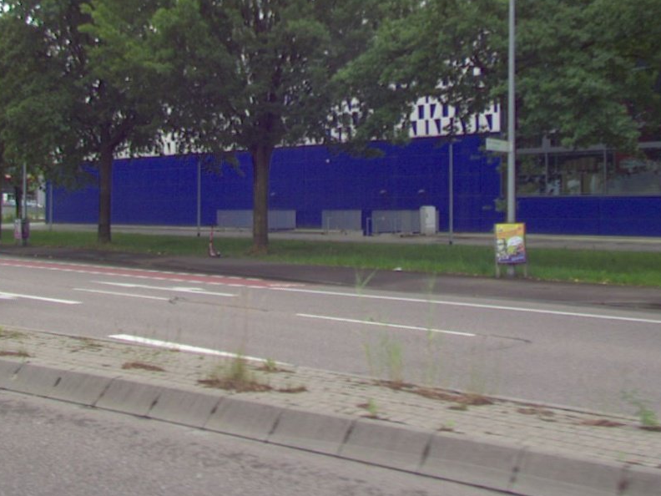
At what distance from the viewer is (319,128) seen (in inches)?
1028

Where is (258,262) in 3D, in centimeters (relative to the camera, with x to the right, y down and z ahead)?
(-245, 47, 2806)

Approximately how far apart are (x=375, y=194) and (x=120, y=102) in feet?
51.7

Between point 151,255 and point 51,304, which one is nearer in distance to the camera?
point 51,304

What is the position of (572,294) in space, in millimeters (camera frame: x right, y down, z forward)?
(4768, 872, 17037)

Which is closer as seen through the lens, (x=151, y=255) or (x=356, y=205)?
(x=151, y=255)

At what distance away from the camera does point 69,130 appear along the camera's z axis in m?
33.0

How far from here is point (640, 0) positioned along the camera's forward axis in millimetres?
19776

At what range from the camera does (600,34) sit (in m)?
22.4

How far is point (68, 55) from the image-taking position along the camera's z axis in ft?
124

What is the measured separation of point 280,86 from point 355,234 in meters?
17.1

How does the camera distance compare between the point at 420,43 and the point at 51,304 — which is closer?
the point at 51,304

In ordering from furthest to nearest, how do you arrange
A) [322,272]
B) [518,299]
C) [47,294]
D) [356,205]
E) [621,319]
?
[356,205] → [322,272] → [518,299] → [47,294] → [621,319]

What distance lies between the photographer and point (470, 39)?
20.9 m

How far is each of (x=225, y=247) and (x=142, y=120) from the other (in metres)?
6.69

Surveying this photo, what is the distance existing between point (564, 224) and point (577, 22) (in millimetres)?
17517

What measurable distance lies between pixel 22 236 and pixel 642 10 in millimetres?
15451

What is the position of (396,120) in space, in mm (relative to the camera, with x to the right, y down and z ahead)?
(1842, -3533, 23793)

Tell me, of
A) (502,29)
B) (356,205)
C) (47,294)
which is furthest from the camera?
(356,205)

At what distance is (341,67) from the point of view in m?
27.4

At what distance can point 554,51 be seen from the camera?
20.8 m

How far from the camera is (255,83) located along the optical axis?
2925 centimetres

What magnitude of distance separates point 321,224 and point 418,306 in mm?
32479
